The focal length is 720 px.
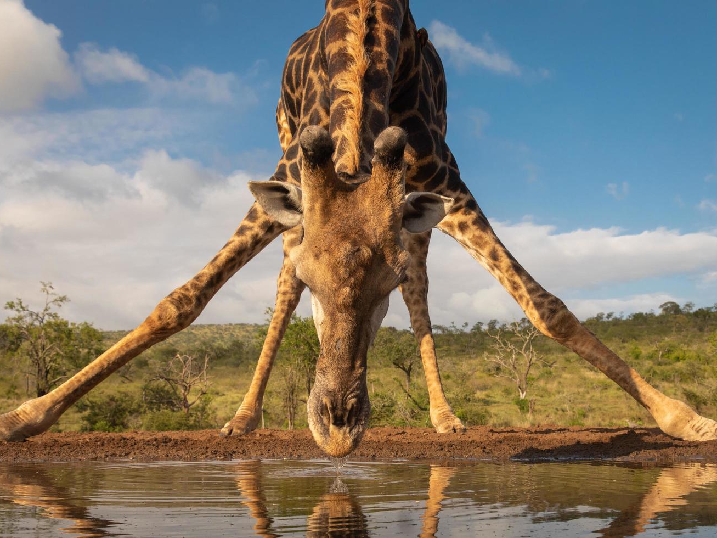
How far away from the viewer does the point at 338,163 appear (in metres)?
4.94

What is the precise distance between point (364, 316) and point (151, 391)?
870 inches

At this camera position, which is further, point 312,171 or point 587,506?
point 312,171

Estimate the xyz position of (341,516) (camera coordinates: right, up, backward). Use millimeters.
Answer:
(-76, -1099, -3216)

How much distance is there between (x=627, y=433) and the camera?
7.45 meters

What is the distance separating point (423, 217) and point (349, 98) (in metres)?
1.44

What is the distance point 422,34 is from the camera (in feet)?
25.2

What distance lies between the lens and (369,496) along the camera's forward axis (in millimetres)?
3833

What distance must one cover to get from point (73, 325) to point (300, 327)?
9738 mm

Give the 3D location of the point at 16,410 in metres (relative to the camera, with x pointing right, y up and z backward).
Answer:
(-2.92, -1.20, -6.12)

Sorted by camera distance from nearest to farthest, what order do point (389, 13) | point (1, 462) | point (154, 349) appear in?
1. point (1, 462)
2. point (389, 13)
3. point (154, 349)

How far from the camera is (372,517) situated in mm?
3167

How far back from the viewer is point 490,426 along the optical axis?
9481mm

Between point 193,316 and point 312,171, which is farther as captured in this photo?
point 193,316

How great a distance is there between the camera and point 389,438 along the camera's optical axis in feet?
25.8

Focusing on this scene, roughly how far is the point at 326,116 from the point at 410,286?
10.5 ft

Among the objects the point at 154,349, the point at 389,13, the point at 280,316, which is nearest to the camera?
the point at 389,13

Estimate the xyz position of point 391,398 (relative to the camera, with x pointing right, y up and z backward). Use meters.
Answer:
(0.80, -3.10, -17.41)

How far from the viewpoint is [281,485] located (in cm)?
442

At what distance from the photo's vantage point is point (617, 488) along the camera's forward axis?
13.6ft

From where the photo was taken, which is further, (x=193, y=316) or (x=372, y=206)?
(x=193, y=316)

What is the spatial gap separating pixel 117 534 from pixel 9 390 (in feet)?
99.0

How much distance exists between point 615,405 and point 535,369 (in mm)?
11851
